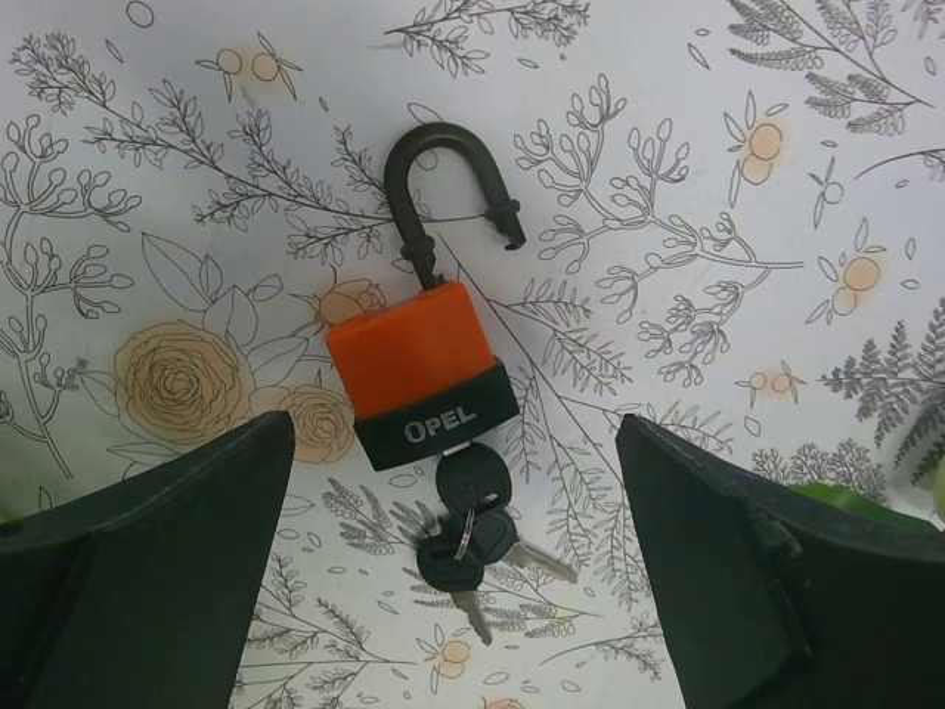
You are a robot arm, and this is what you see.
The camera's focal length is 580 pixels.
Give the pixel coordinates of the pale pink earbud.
not in the image
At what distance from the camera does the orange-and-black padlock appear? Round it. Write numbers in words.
sixteen centimetres
